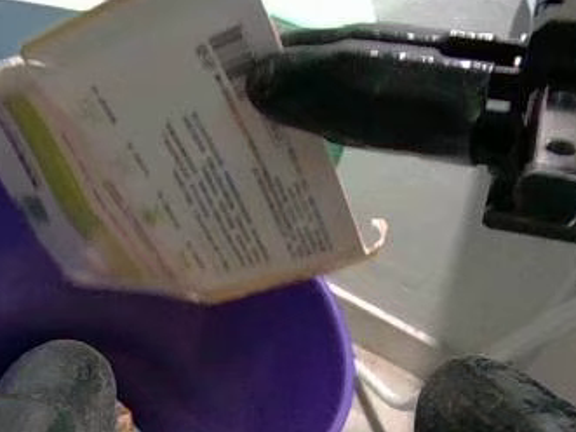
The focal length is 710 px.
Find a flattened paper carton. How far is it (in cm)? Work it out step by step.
Location: (171, 176)
Endpoints: (88, 10), (238, 297)
Size in the image = sqrt((238 - 88)**2 + (297 - 10)**2) = 324 px
Physical size ~ 11.6 cm
Depth = focal length * physical size / size in the image = 710 * 11.6 / 324 = 25.4 cm
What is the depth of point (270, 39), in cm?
19.9
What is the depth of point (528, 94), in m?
0.16
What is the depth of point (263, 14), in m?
0.20
